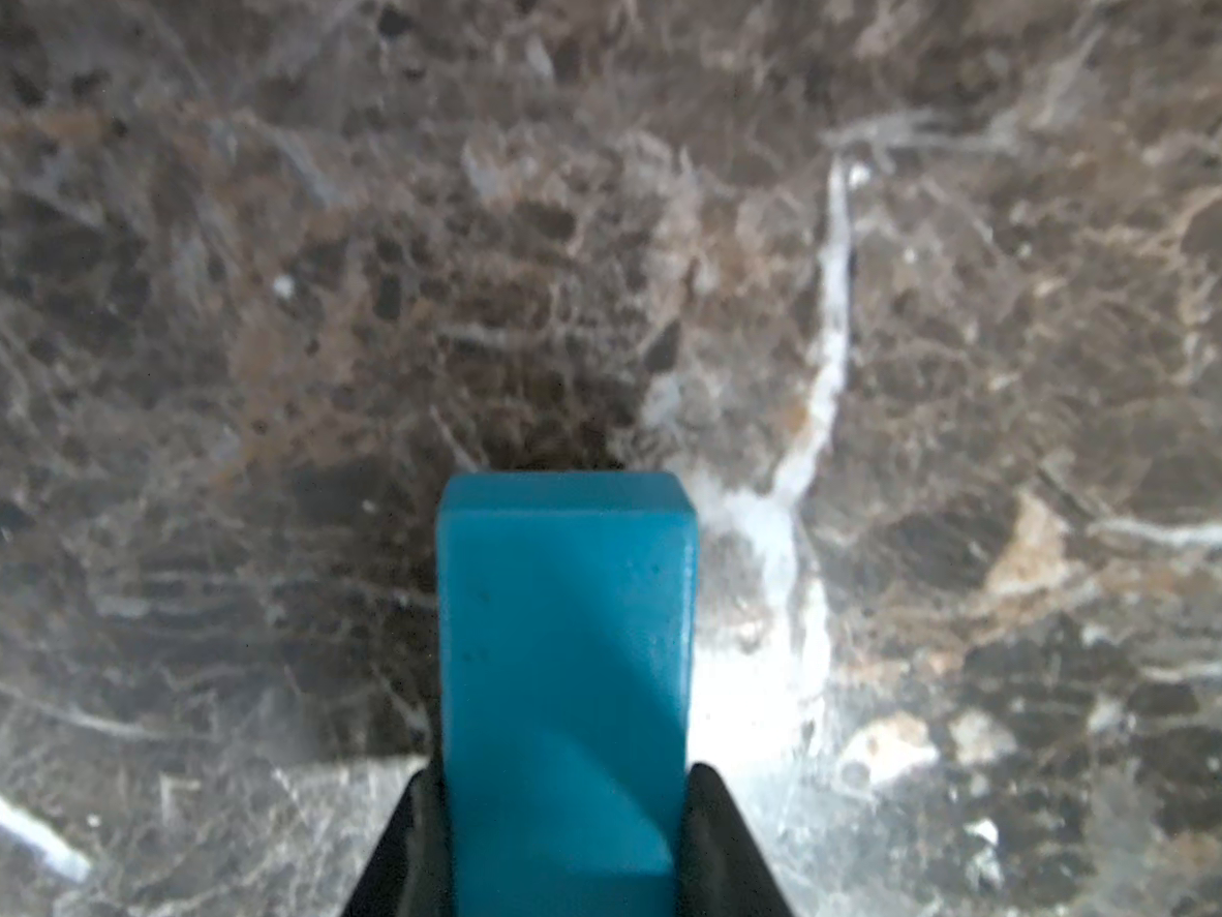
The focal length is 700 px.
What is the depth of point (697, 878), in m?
0.077
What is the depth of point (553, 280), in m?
0.092
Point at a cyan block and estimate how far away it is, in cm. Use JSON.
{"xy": [569, 553], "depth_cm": 7.8}
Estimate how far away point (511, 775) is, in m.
0.082
